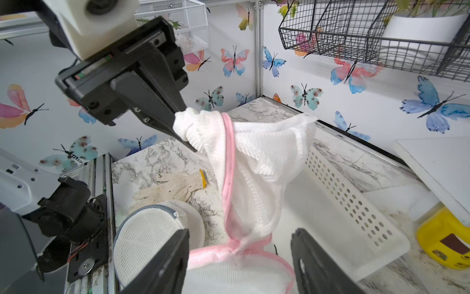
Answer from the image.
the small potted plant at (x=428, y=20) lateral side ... right
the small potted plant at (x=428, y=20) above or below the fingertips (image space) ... above
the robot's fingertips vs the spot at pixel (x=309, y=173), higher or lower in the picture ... lower
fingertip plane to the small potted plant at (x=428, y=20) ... 24 cm
